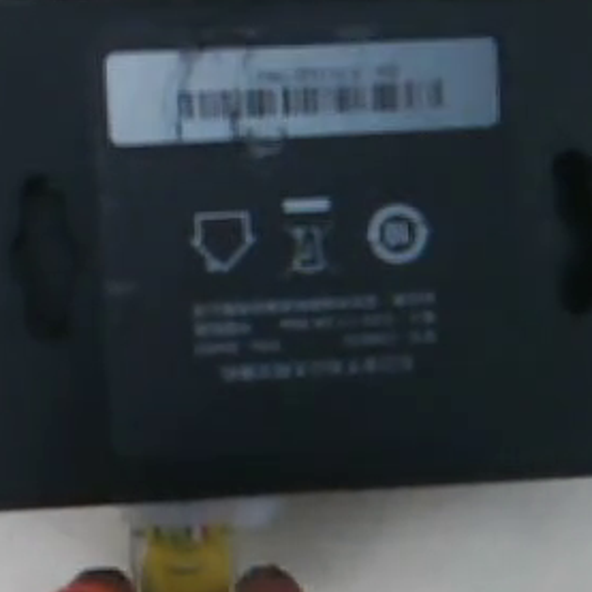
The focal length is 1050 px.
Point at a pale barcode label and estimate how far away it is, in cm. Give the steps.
Pixel: (169, 97)
Opposite edges: (108, 100), (499, 84)
Size in pixels = √((499 − 108)² + (100 − 84)²) = 391 px
Real size ≈ 3.7 cm
Distance from the camera = focal length × real size ÷ size in pixels = 1050 × 3.7 ÷ 391 = 9.9 cm
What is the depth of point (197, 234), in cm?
9.7
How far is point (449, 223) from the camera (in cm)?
9.8
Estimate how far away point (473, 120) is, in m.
0.099
